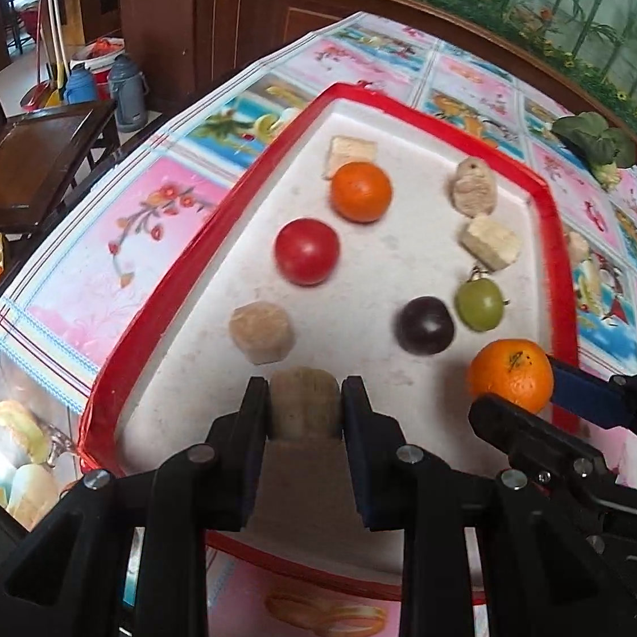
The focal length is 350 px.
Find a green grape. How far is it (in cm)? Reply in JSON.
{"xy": [478, 304], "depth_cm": 16.1}
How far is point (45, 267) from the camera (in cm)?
14.3
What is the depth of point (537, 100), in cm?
39.3
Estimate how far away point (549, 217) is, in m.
0.213
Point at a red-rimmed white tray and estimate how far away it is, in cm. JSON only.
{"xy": [551, 223], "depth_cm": 20.9}
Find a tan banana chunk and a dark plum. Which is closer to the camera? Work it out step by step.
Tan banana chunk: pixel (305, 401), depth ~ 10.2 cm
Dark plum: pixel (423, 325), depth ~ 14.7 cm
Comparison: 10.2 < 14.7
Closer to the camera: tan banana chunk
